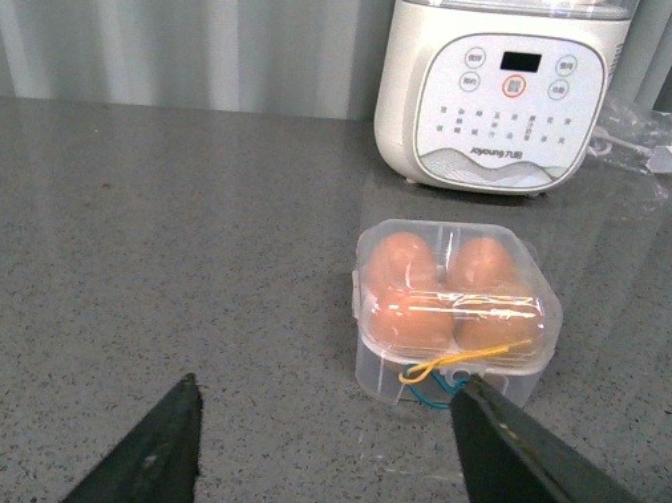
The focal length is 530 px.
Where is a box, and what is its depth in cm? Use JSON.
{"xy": [453, 301], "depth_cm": 27.5}
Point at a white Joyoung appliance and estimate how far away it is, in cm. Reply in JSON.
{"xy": [504, 49], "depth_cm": 44.4}
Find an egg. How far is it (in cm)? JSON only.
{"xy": [482, 264], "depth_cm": 30.6}
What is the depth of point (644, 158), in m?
0.652
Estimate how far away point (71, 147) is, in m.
0.607
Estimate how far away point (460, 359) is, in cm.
26.1
